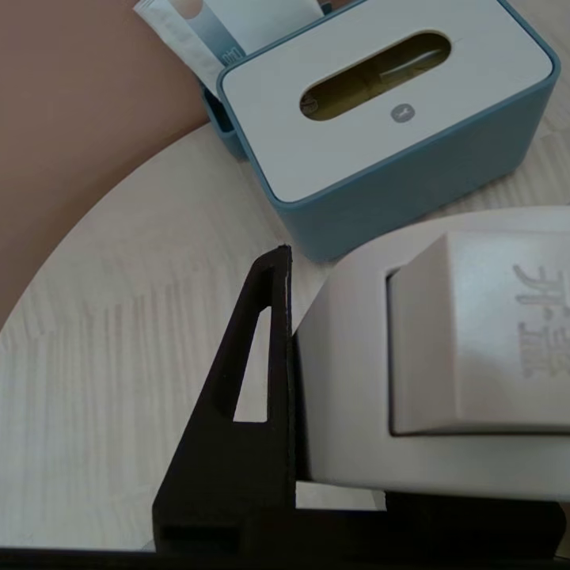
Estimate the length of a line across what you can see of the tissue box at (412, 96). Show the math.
True size ~ 17.4 cm
Edge pixels: (257, 173), (538, 35)
Size in the image = sqrt((538 - 257)**2 + (173 - 35)**2) = 313 px
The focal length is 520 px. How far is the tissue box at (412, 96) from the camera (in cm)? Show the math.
Distance = focal length * true size / size in the image = 520 * 17.4 / 313 = 28.9 cm
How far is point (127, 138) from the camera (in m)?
0.434
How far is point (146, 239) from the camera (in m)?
0.409
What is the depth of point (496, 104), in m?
0.279
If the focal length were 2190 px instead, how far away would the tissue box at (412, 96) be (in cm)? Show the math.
Distance = focal length * true size / size in the image = 2190 * 17.4 / 313 = 121.7 cm
